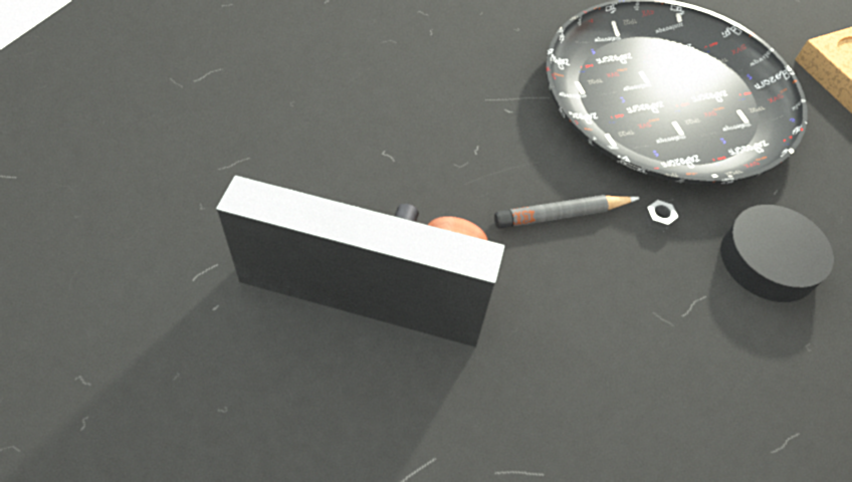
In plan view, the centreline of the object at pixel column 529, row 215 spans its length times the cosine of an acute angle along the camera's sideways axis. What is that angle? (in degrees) 13
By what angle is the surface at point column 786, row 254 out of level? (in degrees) 0
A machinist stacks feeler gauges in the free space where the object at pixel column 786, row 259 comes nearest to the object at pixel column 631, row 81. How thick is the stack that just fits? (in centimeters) 2.1
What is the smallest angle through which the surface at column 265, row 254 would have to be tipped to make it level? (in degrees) 90
